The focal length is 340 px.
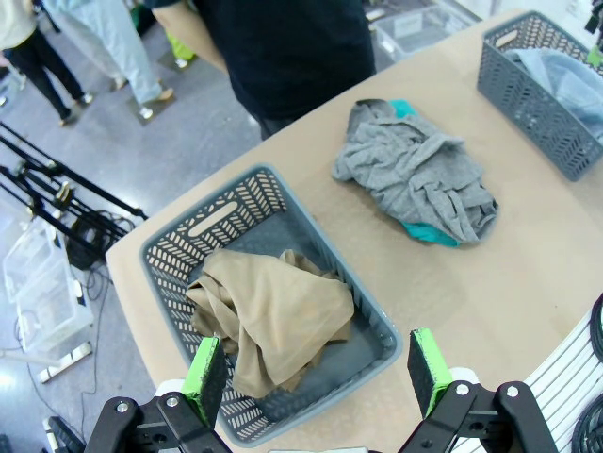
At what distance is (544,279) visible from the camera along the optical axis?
1.412 ft

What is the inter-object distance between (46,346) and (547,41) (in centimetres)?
239.3

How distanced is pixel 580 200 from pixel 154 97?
217.1 cm

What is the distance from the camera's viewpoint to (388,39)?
163.1 centimetres

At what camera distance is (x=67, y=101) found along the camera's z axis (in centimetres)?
233.9

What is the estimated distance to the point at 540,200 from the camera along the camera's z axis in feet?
1.559

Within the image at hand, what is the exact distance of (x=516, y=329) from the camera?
416 mm

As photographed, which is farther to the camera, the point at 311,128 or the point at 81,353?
the point at 81,353

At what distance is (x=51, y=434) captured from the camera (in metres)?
1.228

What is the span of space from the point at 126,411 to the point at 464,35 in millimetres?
861

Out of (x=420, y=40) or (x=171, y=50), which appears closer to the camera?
(x=420, y=40)

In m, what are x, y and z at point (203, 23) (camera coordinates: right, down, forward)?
(-0.193, -0.409, 0.579)

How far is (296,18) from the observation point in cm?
56.2

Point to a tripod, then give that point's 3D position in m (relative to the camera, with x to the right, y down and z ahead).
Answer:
[57,189], at (-0.866, -0.139, 0.993)

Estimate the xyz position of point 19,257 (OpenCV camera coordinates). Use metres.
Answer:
(-1.874, 0.191, 1.717)

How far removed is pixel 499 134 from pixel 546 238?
20.6cm

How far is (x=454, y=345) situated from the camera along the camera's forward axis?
1.409ft

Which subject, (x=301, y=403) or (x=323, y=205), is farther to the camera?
(x=323, y=205)
